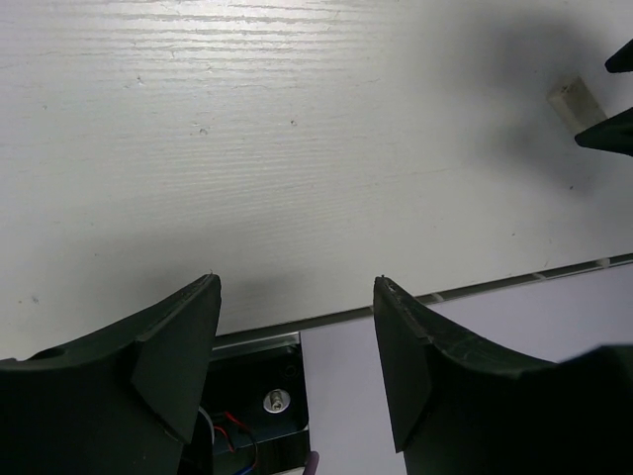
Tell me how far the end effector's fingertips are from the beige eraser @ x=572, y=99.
roughly 10.0 in
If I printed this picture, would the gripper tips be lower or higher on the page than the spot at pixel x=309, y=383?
higher
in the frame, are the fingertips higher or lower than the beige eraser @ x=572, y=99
lower
